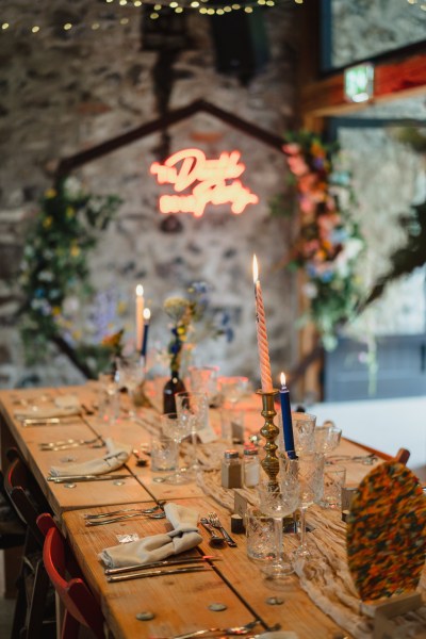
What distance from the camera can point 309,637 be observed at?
1718mm

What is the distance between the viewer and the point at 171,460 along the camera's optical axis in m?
2.93

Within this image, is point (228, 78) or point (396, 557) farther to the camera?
point (228, 78)

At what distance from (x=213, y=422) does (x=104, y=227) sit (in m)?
3.65

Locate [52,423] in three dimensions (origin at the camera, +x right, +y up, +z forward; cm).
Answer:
(-66, -43, 369)

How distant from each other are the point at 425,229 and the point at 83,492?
1654 mm

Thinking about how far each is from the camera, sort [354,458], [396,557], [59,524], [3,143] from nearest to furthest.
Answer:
1. [396,557]
2. [59,524]
3. [354,458]
4. [3,143]

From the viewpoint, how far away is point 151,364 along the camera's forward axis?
4164 mm

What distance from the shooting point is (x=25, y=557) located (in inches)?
122

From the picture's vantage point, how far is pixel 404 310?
783cm

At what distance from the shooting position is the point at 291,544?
7.27 feet

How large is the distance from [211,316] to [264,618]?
5.65 meters

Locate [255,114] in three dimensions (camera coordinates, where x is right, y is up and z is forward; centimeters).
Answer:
(35, 170, 745)

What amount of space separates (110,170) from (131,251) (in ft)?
2.16

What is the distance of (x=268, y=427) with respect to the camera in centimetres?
235

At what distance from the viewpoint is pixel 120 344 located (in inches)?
161

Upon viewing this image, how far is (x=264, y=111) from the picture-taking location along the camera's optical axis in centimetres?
748

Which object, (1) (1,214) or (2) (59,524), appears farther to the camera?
(1) (1,214)

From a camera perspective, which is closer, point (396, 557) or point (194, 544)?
point (396, 557)

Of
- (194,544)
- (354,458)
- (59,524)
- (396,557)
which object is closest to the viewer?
(396,557)

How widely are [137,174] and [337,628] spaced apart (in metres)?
5.72

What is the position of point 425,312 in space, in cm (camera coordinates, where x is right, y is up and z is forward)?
(187, 6, 789)

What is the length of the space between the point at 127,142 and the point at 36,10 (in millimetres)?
2860
